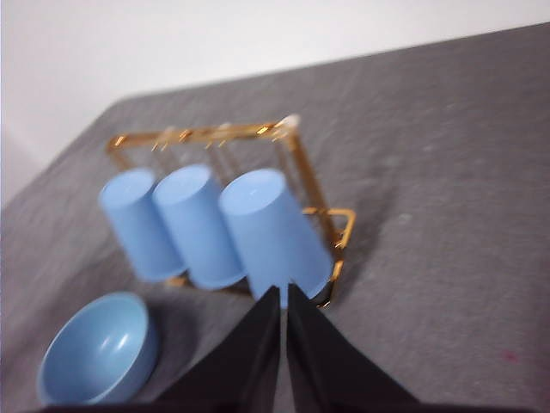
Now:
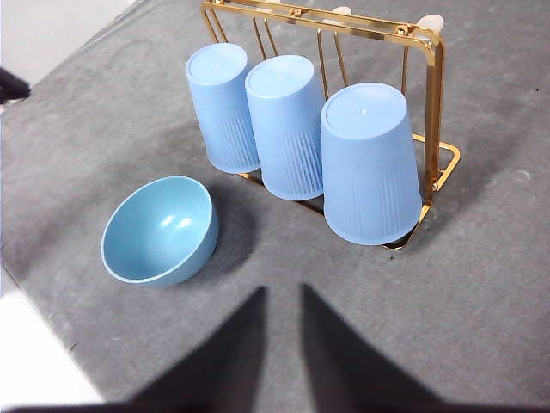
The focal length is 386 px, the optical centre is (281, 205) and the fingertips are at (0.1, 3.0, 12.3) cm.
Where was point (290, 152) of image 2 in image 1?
[208, 243]
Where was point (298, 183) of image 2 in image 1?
[223, 269]
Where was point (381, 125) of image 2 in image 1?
[268, 197]
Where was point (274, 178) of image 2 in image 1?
[201, 269]
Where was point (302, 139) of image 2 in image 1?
[215, 229]
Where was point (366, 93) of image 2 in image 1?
[252, 178]
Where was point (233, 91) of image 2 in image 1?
[146, 207]
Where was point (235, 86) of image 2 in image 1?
[147, 202]
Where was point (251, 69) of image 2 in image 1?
[157, 184]
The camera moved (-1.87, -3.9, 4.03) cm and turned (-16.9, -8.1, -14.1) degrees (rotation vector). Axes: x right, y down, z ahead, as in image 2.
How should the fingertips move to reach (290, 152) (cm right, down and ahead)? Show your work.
In image 1: (208, 243)
Lens distortion: small
Without the rotation = (208, 243) rotated by (16.9, 8.1, 14.1) degrees = (269, 117)
Shift in y = 117 - 152 = -35 px
Pixels from centre = 117 - 205 = -88 px
Depth = (focal length * move down - pixels from centre * move ahead) / shift = (386 * (-3.9) - (-88) * 4.03) / (-35) = (-1505.4 - (-354.64)) / (-35) = -1150.76 / (-35) = 32.9 cm
Right of the camera = (x - centre x) * depth / focal length = (290 - 281) * 32.9 / 386 = 0.8 cm
Down from the camera = (y - centre y) * depth / focal length = (152 - 205) * 32.9 / 386 = -4.5 cm
Offset = (right, down, depth) - fingertips = (0.8, -4.5, 32.9) - (0.1, 3.0, 12.3) = (0.7, -7.5, 20.6) cm
Between the fingers? no
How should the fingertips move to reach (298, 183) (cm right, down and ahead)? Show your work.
In image 1: (223, 269)
Lens distortion: small
Without the rotation = (223, 269) rotated by (16.9, 8.1, 14.1) degrees = (278, 146)
Shift in y = 146 - 183 = -37 px
Pixels from centre = 146 - 205 = -59 px
Depth = (focal length * move down - pixels from centre * move ahead) / shift = (386 * (-3.9) - (-59) * 4.03) / (-37) = (-1505.4 - (-237.77)) / (-37) = -1267.63 / (-37) = 34.3 cm
Right of the camera = (x - centre x) * depth / focal length = (298 - 281) * 34.3 / 386 = 1.5 cm
Down from the camera = (y - centre y) * depth / focal length = (183 - 205) * 34.3 / 386 = -2.0 cm
Offset = (right, down, depth) - fingertips = (1.5, -2.0, 34.3) - (0.1, 3.0, 12.3) = (1.4, -5.0, 22.0) cm
Between the fingers? no
